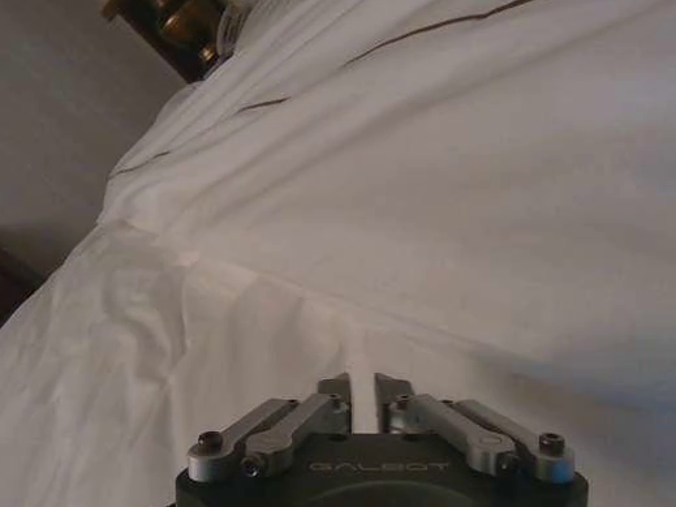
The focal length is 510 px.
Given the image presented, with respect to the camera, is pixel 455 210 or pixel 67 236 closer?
pixel 455 210

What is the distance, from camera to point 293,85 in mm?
472

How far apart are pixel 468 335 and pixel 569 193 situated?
0.225ft

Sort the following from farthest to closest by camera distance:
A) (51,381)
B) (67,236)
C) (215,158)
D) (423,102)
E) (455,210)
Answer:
(67,236) > (51,381) > (215,158) > (423,102) > (455,210)

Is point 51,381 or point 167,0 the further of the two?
point 167,0

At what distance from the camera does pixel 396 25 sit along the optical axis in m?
0.369

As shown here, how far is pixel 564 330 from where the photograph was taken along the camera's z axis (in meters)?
0.181

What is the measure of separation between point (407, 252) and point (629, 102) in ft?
0.362

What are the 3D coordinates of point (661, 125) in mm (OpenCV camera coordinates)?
(114, -45, 181)

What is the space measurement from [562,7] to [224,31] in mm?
1946

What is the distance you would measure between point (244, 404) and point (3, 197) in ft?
10.563

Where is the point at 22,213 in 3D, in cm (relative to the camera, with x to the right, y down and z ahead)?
(-185.8, -23.7, 300.4)

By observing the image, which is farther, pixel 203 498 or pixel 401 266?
pixel 401 266

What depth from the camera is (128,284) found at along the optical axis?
2.523ft

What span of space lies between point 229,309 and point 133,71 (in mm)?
3218

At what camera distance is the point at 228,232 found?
0.437 m

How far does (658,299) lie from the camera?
164 millimetres

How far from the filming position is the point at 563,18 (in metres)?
0.234

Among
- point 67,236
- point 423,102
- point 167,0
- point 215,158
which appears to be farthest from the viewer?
point 67,236

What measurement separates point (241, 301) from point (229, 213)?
84 mm

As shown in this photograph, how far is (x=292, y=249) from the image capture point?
1.125 feet

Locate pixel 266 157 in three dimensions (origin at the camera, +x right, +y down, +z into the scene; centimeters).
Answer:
(-6.1, -8.2, 44.0)

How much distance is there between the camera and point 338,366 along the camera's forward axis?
331 mm
